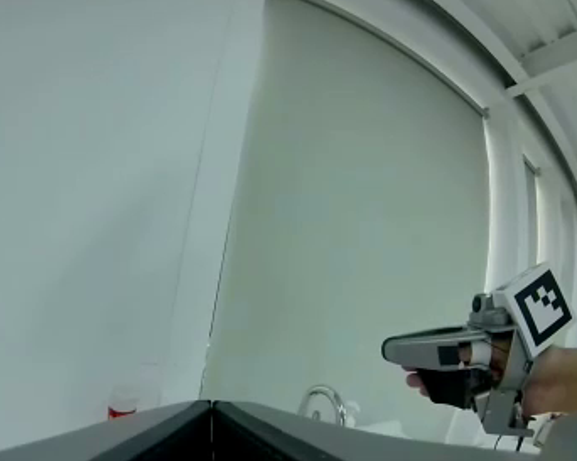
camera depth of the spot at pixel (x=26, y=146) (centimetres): 39.8
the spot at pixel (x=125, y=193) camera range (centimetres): 49.4
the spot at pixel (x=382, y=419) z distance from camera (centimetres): 95.7
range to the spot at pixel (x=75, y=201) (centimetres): 44.1
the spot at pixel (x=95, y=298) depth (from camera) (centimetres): 43.2
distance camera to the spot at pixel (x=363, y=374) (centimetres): 92.2
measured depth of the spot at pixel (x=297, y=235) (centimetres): 85.5
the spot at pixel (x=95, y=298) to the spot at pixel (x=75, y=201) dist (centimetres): 22.6
